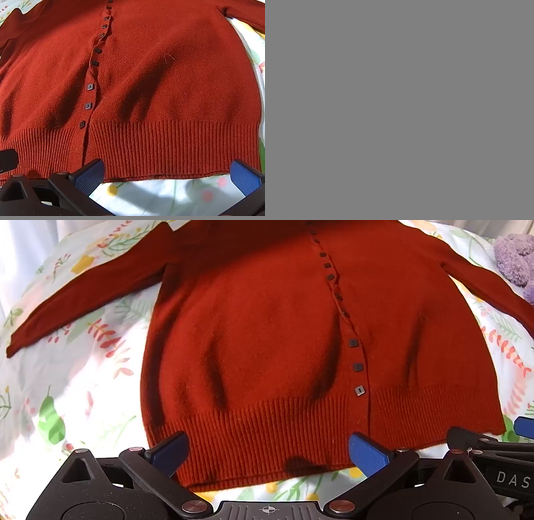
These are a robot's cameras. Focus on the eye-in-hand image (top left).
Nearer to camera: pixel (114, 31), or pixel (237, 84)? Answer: Pixel (237, 84)
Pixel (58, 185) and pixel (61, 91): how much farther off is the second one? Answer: Roughly 17.9 cm
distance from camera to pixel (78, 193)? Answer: Roughly 7.6 cm
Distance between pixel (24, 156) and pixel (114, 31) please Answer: Roughly 23.6 cm
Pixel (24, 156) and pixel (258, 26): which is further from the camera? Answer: Pixel (258, 26)
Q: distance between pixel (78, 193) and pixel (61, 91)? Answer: Roughly 20.5 cm
